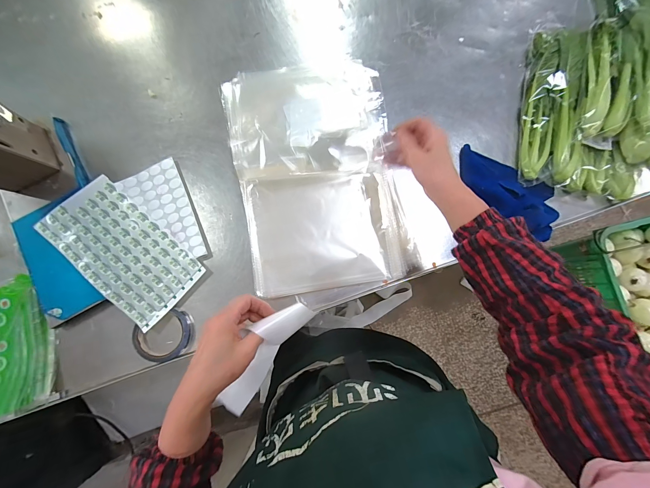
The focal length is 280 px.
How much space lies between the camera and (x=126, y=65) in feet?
1.919

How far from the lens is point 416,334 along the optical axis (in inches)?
46.63

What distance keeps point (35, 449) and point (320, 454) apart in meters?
1.052

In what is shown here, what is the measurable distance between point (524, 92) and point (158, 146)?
73.2 centimetres

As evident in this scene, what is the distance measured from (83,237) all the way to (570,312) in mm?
696

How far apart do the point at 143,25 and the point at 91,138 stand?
27.4 centimetres

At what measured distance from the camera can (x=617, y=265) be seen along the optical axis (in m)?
0.941

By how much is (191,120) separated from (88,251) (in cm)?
30.7

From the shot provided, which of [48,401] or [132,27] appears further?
[132,27]

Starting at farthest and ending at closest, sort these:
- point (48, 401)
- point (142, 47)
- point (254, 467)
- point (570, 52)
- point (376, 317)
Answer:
point (376, 317) > point (142, 47) > point (570, 52) > point (48, 401) > point (254, 467)

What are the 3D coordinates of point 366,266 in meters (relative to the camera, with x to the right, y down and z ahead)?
(0.074, 0.040, 0.491)

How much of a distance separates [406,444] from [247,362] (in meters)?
0.187

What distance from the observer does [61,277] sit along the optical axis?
1.528ft

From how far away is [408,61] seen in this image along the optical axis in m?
0.586

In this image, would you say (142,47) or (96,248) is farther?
(142,47)

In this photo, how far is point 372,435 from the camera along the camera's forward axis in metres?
0.238

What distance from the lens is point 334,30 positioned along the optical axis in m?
0.603

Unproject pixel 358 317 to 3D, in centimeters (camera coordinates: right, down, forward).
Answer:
(13.9, 30.0, 114.6)

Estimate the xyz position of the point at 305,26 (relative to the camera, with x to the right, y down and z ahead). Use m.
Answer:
(-0.043, -0.472, 0.607)

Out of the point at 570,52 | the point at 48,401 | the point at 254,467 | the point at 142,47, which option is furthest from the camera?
the point at 142,47

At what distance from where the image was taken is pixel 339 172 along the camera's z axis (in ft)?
1.687

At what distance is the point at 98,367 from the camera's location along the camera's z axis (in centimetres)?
47.0
